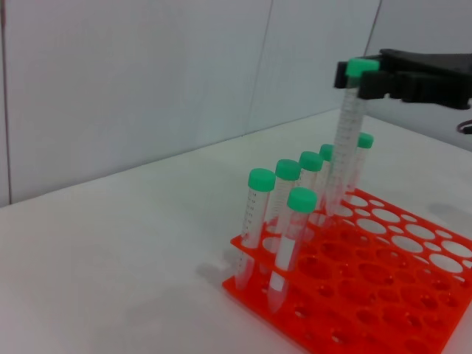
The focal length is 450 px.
Suppose the fingers open to 0.03 metres. Is the green cap at pixel [302, 198] narrow enough to slip between them? yes
Could you work out how the test tube at pixel [261, 182] must move to reach the green cap at pixel [302, 198], in terms of the camera's left/right, up/down and forward/back? A rough figure will do. right by 0.03 metres, down by 0.01 metres, back by 0.02 metres
